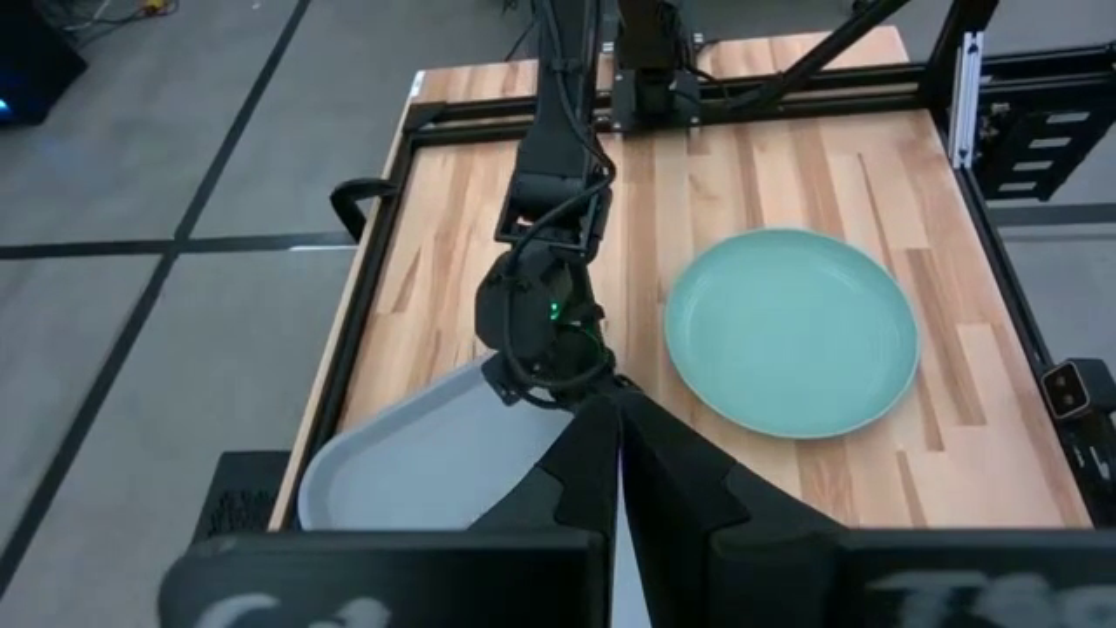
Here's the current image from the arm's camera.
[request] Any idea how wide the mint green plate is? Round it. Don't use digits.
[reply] twenty-five centimetres
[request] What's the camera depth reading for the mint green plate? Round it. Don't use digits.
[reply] sixty-one centimetres
